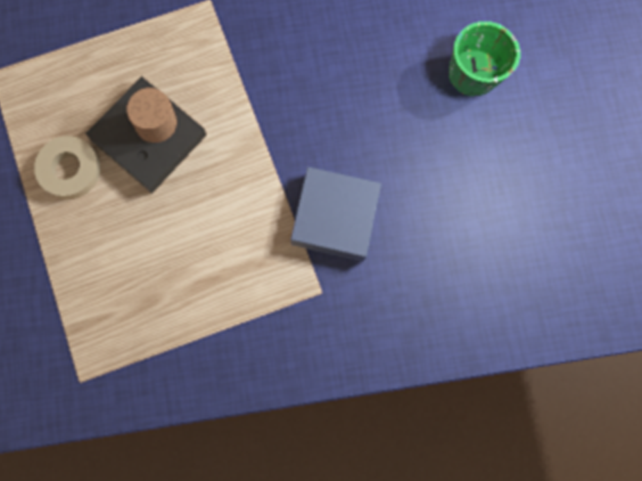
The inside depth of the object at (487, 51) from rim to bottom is 0.054 m.
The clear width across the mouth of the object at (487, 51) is 0.064 m.
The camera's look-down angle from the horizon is 79°.
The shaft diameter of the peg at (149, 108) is 0.045 m.
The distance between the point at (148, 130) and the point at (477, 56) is 0.386 m.
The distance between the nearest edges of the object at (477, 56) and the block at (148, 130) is 0.282 m.
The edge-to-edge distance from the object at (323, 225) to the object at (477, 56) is 0.148 m.
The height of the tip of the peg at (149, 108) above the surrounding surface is 0.046 m.
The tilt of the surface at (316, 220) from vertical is 90°.
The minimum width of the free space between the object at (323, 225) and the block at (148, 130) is 0.121 m.
